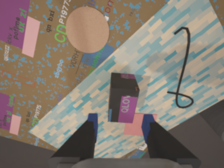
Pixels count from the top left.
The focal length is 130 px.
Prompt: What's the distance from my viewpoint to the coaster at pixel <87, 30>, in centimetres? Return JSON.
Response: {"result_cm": 26.5}

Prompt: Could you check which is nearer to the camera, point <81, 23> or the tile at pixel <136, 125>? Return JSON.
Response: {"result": "point <81, 23>"}

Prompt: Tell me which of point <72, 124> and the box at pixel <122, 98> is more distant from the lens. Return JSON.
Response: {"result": "point <72, 124>"}

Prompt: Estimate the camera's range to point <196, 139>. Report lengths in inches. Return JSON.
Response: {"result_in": 69.5}

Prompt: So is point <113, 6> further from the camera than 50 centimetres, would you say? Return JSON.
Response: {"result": false}

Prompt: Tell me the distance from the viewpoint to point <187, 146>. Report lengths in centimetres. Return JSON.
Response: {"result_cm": 182.6}

